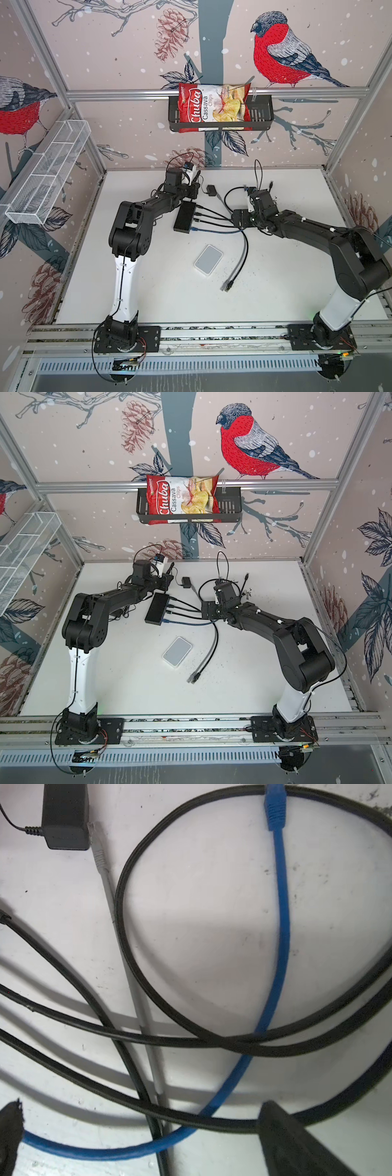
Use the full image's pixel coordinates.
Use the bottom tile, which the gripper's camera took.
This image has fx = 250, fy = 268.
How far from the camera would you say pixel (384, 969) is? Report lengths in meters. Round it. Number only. 0.17
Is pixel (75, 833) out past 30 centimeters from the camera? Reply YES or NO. NO.
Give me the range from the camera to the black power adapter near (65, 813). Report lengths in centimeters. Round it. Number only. 18
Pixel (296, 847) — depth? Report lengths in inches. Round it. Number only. 8
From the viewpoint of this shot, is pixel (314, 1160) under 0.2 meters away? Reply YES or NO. YES.
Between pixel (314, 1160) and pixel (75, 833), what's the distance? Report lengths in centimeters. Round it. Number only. 23
